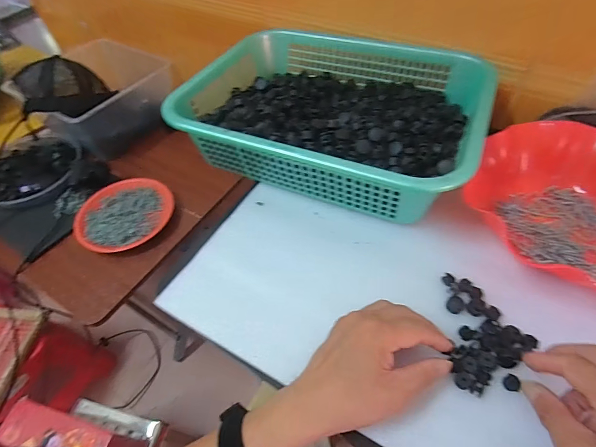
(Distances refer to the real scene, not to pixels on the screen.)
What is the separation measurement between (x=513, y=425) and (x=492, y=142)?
0.304 meters

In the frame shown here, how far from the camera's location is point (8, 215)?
2.378ft

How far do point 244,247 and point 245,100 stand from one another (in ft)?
0.735

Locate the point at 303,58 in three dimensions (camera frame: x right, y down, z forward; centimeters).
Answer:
(1.0, -28.6, 58.7)

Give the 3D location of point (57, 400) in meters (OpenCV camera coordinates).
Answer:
(-0.620, 0.457, 0.870)

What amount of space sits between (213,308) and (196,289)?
0.102 feet

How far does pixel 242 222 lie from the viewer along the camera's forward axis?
431 millimetres

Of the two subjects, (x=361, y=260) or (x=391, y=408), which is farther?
(x=361, y=260)

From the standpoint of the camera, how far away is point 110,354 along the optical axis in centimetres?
100.8

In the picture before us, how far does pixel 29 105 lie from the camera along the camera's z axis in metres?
0.774

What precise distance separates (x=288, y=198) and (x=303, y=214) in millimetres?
33

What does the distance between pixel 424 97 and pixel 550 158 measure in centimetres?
18.1

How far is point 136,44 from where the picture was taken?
0.968 meters

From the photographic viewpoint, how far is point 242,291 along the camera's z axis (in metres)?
0.380

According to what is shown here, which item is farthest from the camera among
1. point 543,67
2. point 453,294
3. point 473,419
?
point 543,67

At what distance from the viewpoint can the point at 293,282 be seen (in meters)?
0.384

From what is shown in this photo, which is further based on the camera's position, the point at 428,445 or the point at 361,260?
the point at 361,260

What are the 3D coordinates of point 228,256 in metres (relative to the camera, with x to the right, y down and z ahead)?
(-0.083, 0.039, 0.404)

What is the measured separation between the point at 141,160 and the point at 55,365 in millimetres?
565

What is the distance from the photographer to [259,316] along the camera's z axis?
14.32 inches

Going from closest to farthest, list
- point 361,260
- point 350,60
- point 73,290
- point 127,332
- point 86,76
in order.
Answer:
point 361,260 < point 350,60 < point 73,290 < point 86,76 < point 127,332

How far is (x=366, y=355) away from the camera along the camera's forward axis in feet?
0.844
